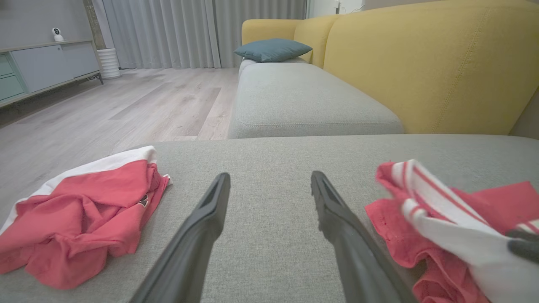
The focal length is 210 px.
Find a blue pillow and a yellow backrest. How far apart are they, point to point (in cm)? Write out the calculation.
Blue pillow: pixel (276, 49), depth ≈ 156.1 cm
Yellow backrest: pixel (438, 57), depth ≈ 56.3 cm
Offset in the image plane ≈ 70.3 cm
Depth offset = 156.1 − 56.3 = 99.8 cm
Distance = √(offset in the image plane² + depth offset²) = √(70.3² + 99.8²) = 122.1 cm
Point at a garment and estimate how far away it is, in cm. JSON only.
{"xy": [77, 222], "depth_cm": 19.3}
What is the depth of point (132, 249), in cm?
21.0
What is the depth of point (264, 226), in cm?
23.6
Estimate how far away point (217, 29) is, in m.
3.221
